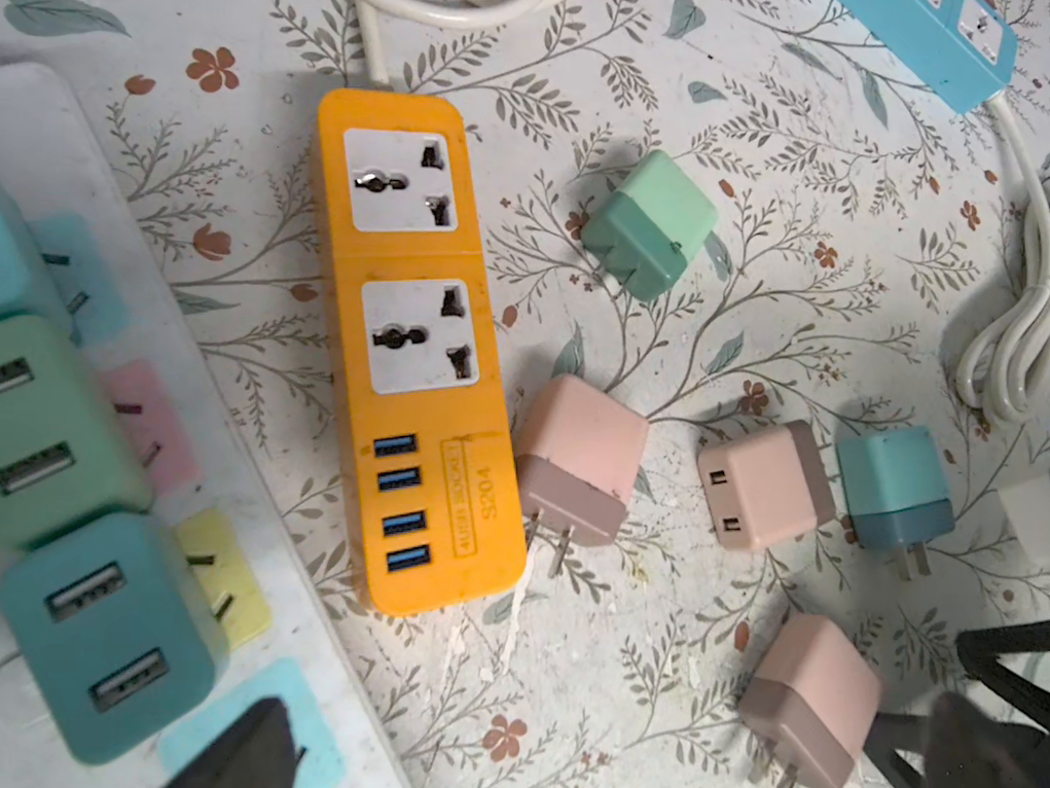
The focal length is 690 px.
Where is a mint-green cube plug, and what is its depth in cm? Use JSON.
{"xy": [649, 224], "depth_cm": 27.8}
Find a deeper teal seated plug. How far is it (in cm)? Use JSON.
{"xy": [106, 631], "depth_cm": 13.5}
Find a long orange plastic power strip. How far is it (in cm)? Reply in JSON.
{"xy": [414, 353], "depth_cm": 22.0}
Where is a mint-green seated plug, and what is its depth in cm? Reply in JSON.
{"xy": [27, 428], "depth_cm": 13.7}
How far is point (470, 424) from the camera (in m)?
0.222
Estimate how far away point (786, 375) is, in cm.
32.6
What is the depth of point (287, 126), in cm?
25.0
